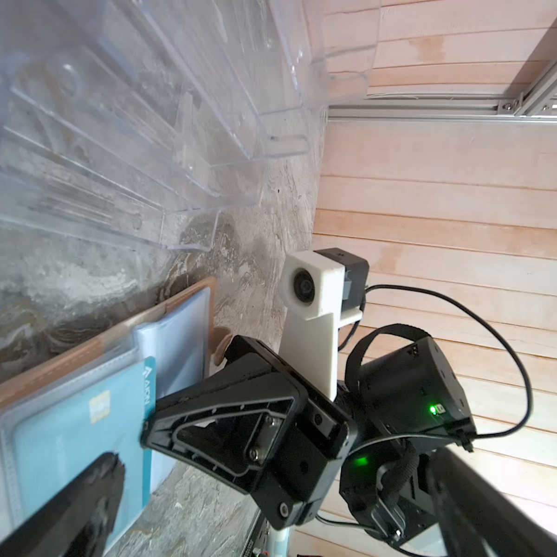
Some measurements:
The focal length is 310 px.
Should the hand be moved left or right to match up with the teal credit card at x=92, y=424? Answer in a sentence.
To line up with the teal credit card, the gripper must shift left.
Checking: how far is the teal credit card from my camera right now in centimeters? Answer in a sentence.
From the viewpoint of this photo, the teal credit card is 12.3 cm away.
